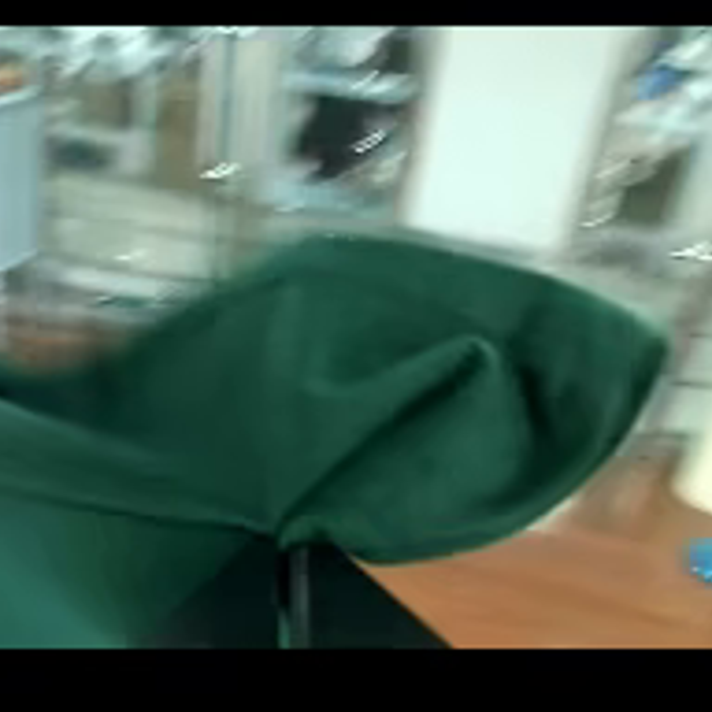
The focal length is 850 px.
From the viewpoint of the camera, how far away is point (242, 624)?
0.446 feet

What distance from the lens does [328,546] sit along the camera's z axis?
0.605 feet

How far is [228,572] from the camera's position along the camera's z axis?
160 mm

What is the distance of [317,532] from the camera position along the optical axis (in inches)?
7.18
